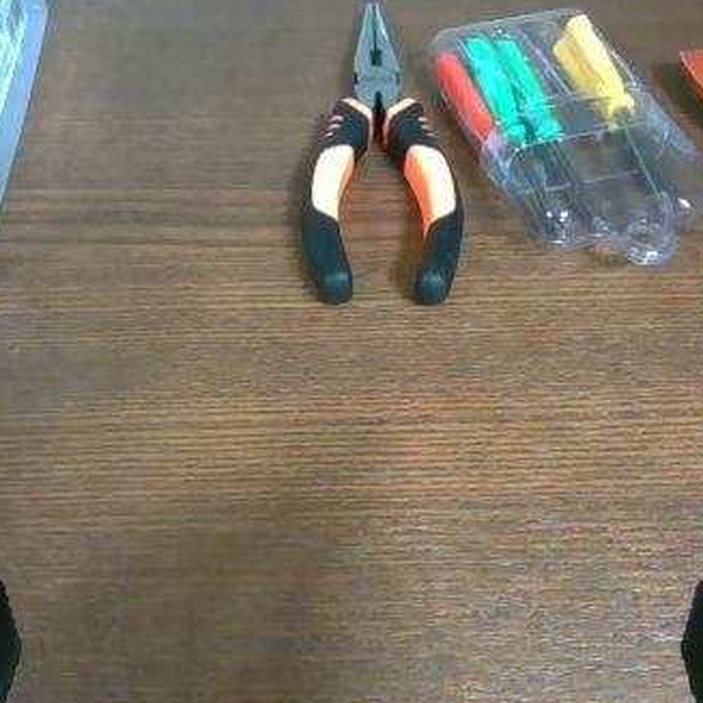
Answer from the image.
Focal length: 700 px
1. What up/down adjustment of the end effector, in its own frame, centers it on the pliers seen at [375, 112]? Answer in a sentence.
You'd move 45 millimeters up.
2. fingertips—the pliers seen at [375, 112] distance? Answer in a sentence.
Distance is 229 millimeters.
